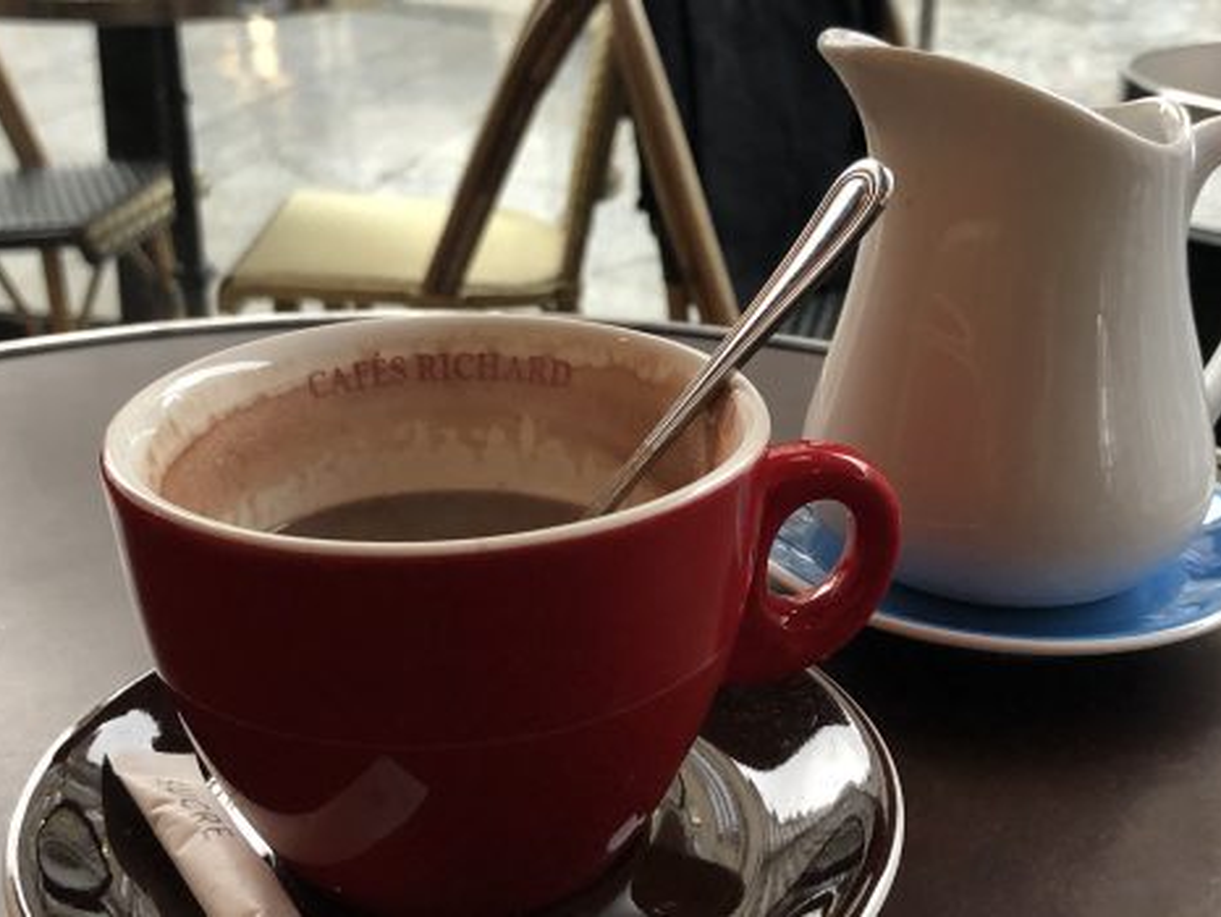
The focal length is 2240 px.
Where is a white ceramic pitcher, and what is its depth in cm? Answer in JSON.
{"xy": [1044, 323], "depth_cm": 49.8}
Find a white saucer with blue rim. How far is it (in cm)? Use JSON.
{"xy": [1070, 627], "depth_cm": 51.1}
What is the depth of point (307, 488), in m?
0.46
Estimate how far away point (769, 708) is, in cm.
47.8
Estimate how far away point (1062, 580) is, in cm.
51.2
